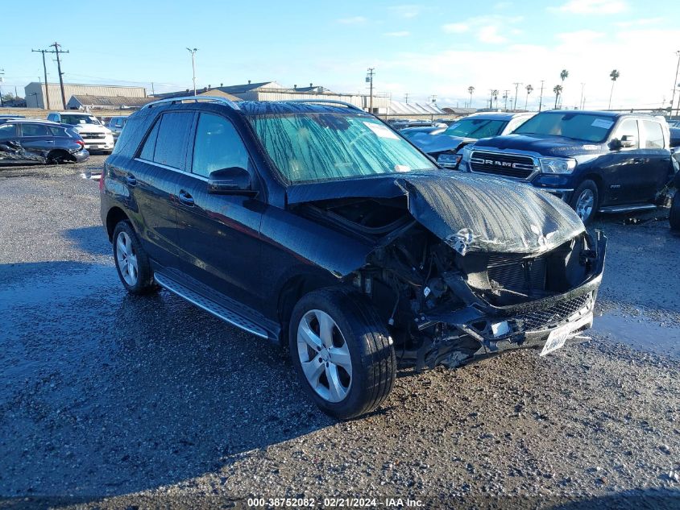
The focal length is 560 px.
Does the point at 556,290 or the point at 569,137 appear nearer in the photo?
the point at 556,290

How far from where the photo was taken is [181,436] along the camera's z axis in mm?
3222

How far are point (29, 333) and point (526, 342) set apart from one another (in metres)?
4.03

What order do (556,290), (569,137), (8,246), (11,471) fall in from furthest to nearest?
(569,137)
(8,246)
(556,290)
(11,471)

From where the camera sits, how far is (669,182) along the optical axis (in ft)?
34.3

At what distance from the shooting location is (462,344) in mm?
3096

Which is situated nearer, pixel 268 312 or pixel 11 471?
pixel 11 471

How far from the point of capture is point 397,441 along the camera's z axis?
10.4ft

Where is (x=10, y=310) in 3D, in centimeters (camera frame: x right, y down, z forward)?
(-312, 53, 527)

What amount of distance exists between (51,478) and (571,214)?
3.61 meters

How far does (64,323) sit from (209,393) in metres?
2.06

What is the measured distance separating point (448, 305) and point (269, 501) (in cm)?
141

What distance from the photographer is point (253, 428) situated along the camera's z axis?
3310mm

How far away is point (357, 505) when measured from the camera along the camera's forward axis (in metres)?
2.67

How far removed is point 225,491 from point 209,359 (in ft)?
5.04

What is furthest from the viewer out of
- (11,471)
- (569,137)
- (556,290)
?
(569,137)

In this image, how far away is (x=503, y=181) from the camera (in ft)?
13.3

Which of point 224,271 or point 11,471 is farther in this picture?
point 224,271

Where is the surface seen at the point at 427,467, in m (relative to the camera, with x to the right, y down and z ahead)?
(0.46, 1.13, 2.94)

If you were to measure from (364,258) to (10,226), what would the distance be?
8.22 metres

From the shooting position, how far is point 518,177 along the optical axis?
885cm

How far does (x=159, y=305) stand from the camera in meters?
5.41

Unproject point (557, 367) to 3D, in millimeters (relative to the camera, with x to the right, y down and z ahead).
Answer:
(1598, 830, 4091)
